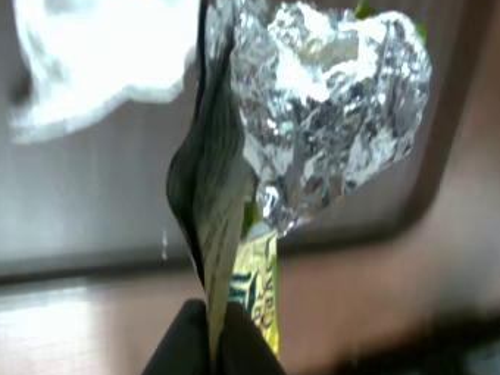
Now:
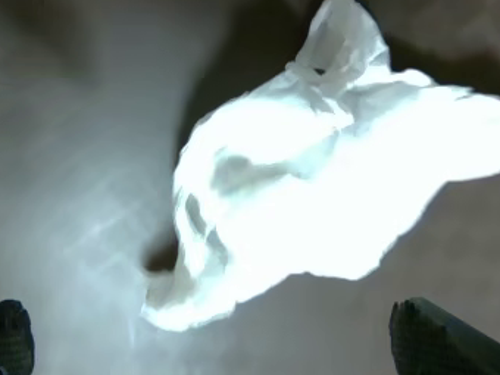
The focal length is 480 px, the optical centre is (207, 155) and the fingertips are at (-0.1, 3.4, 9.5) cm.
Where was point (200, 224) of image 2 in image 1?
[40, 46]
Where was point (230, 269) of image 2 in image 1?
[70, 83]
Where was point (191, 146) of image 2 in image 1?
out of view
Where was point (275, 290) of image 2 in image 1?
[113, 115]
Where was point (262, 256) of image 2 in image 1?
[93, 71]
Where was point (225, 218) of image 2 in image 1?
[55, 36]
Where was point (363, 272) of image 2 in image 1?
[174, 92]
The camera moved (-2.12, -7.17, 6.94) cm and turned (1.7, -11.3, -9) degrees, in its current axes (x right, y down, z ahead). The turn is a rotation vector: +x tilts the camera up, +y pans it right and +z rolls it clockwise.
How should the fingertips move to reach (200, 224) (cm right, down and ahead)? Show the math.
In image 1: (40, 46)
Lens distortion: small
Corrected for the turn = (40, 46) rotated by (-1.7, 11.3, 9) degrees = (158, 49)
Disparity in y = 49 − 224 = -175 px
Pixels from centre = 49 − 155 = -106 px
Depth = (focal length × move down − pixels from centre × move ahead) / disparity = (480 × (-7.17) − (-106) × 6.94) / (-175) = (-3441.6 − (-735.64)) / (-175) = -2705.96 / (-175) = 15.5 cm
Right of the camera = (x − centre x) × depth / focal length = (200 − 207) × 15.5 / 480 = -0.2 cm
Down from the camera = (y − centre y) × depth / focal length = (224 − 155) × 15.5 / 480 = 2.2 cm
Offset = (right, down, depth) − fingertips = (-0.2, 2.2, 15.5) − (-0.1, 3.4, 9.5) = (-0.1, -1.2, 6.0) cm
Between the fingers? no
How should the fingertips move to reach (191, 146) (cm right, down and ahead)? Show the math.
In image 1: out of view, so can't triangulate
Estimated depth ≈ 15.0 cm
Right of the camera = (x − centre x) × depth / focal length = (191 − 207) × 15.0 / 480 = -0.5 cm
Down from the camera = (y − centre y) × depth / focal length = (146 − 155) × 15.0 / 480 = -0.3 cm
Offset = (right, down, depth) − fingertips = (-0.5, -0.3, 15.0) − (-0.1, 3.4, 9.5) = (-0.4, -3.7, 5.5) cm
Between the fingers? no
